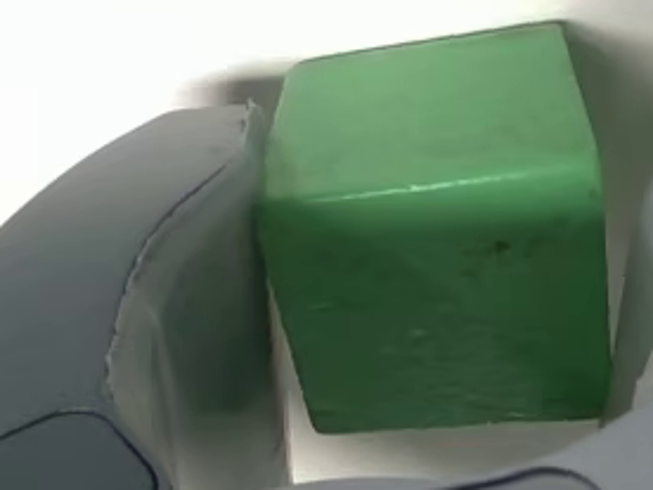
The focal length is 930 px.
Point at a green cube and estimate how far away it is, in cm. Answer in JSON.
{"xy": [438, 226], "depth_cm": 10.6}
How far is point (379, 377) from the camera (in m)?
0.118
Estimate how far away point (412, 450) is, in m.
0.179
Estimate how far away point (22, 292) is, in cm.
8.7
